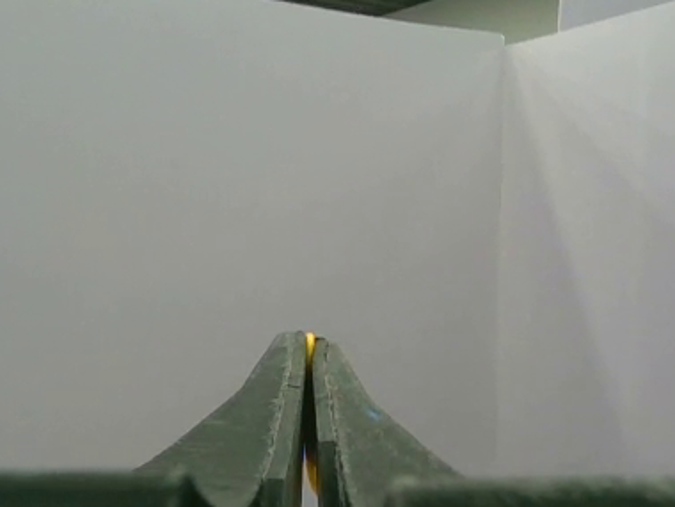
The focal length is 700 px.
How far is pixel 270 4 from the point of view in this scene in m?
0.792

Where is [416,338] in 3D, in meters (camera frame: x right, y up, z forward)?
(0.107, -0.116, 0.948)

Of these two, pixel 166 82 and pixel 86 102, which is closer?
pixel 86 102

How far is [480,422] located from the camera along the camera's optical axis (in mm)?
1033

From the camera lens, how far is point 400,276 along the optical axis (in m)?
0.925

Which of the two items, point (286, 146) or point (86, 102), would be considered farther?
point (286, 146)

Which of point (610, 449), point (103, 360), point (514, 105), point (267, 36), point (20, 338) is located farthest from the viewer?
point (514, 105)

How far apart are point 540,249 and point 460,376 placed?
0.210 meters

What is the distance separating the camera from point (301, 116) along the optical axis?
823mm

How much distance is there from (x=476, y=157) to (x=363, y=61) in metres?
0.232

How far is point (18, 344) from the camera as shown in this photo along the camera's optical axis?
64.6 centimetres

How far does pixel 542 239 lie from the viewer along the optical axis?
0.966 m

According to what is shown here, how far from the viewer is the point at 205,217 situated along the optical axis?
29.77 inches

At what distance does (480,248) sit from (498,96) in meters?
0.220

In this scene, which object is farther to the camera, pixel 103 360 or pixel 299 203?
pixel 299 203

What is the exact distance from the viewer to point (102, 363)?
2.280 feet

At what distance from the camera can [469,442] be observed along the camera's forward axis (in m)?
1.021

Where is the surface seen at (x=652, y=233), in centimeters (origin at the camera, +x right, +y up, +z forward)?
(36.5, 2.2, 81.5)

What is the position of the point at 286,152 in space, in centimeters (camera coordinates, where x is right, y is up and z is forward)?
(-5.9, 11.7, 81.3)

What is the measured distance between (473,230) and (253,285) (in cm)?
36.2

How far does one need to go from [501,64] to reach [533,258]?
0.284m

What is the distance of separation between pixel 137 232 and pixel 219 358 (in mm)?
168

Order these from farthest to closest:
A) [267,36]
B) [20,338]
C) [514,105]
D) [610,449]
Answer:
[514,105] > [610,449] > [267,36] > [20,338]
